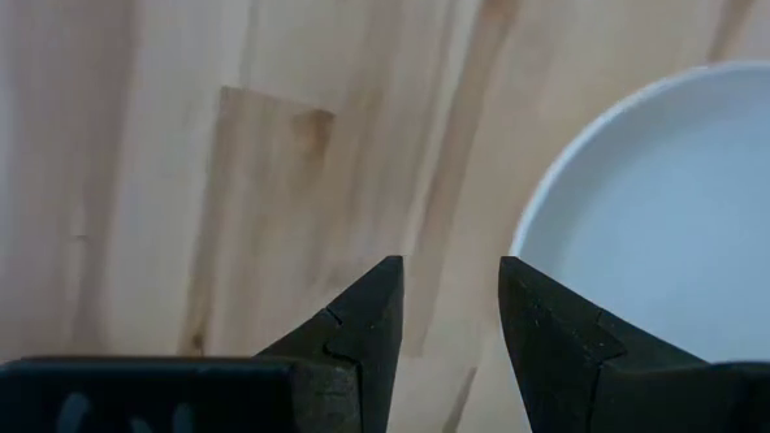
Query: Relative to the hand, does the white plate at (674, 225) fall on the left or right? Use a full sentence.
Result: Compared with the jaws, the white plate is off to the right.
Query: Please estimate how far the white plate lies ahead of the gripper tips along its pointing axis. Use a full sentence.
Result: In the pointing direction, the distance still to close between the jaws and the white plate is 0.083 metres.
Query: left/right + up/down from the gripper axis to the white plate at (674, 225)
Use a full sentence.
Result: The alignment correction needed for the white plate at (674, 225) in the gripper frame is 0.108 metres right and 0.021 metres down.
